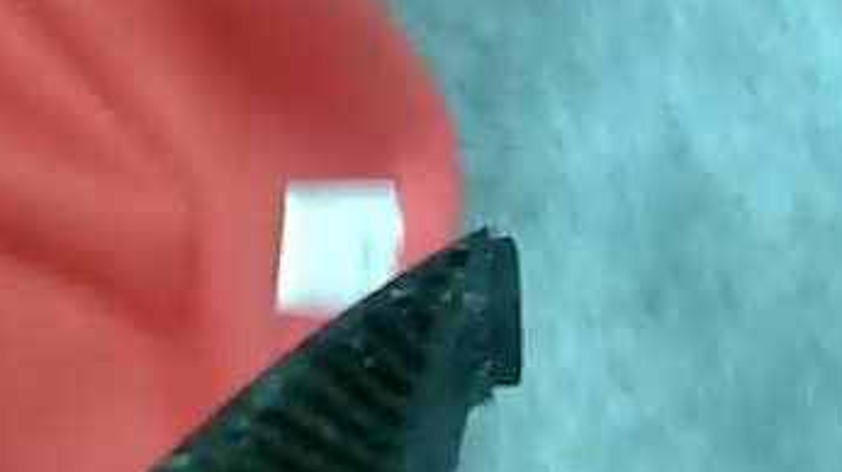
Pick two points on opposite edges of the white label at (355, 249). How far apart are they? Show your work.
Real size ≈ 1.7 cm
Endpoints: (278, 249), (400, 249)
Apparent size = 400 − 278 = 122 px
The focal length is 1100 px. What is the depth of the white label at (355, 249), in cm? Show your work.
Distance from the camera = focal length × real size ÷ apparent size = 1100 × 1.7 ÷ 122 = 15.3 cm
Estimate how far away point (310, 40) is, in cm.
15.2
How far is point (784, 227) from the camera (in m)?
0.184
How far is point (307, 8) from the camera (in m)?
0.151
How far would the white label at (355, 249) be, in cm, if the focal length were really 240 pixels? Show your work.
Distance from the camera = focal length × real size ÷ apparent size = 240 × 1.7 ÷ 122 = 3.3 cm
